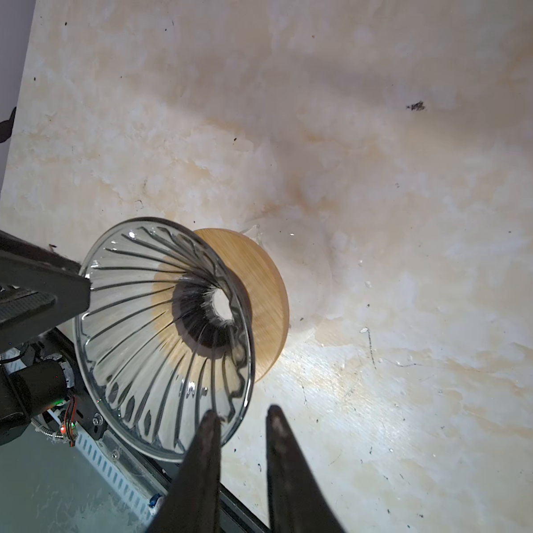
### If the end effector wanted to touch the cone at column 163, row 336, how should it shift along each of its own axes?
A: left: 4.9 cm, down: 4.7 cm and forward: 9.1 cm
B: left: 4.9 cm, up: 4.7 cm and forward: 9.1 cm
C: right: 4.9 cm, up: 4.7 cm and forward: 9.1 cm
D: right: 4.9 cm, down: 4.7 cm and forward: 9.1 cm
A

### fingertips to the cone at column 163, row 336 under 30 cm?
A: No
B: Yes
B

